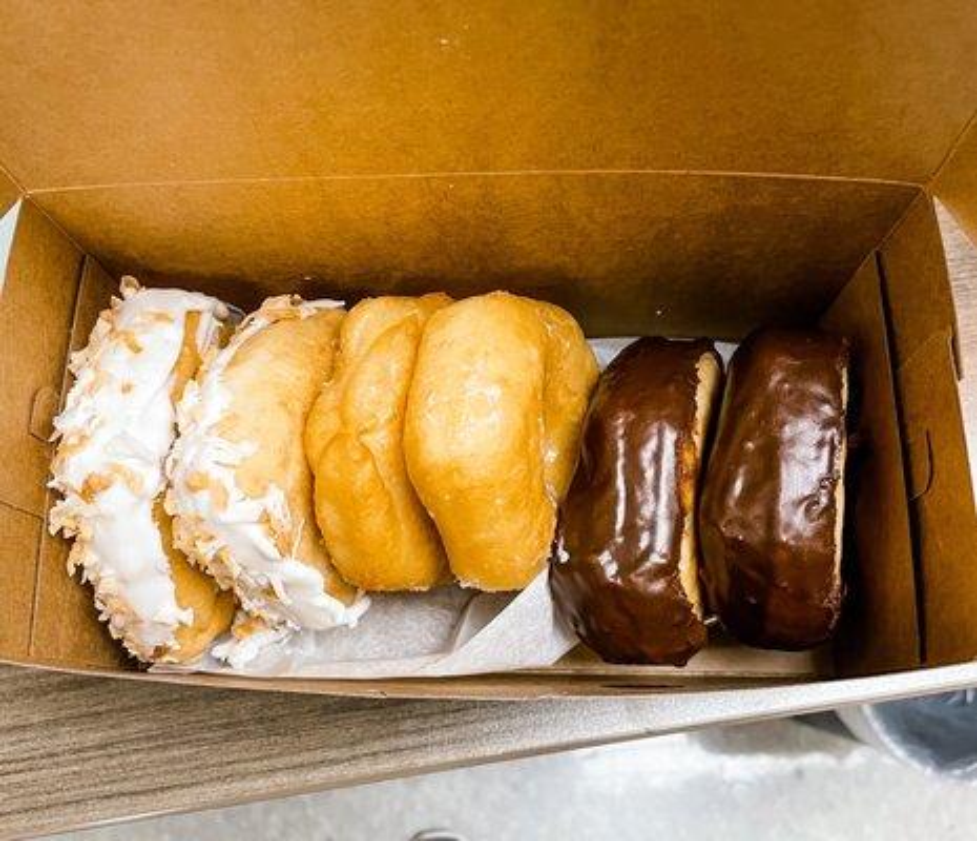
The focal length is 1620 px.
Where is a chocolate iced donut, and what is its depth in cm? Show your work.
Location: (639, 507)
Edge pixels: (618, 659), (660, 339)
Apparent size = sqrt((660 - 618)^2 + (659 - 339)^2) = 323 px
True size ≈ 7.9 cm
Depth = focal length * true size / apparent size = 1620 * 7.9 / 323 = 39.6 cm
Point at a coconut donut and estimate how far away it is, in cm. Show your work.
Location: (133, 472)
Edge pixels: (129, 278), (146, 661)
Apparent size = sqrt((146 - 129)^2 + (661 - 278)^2) = 383 px
True size ≈ 9.8 cm
Depth = focal length * true size / apparent size = 1620 * 9.8 / 383 = 41.5 cm
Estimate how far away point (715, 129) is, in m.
0.389
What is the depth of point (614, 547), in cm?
39.2
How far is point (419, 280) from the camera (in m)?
0.450
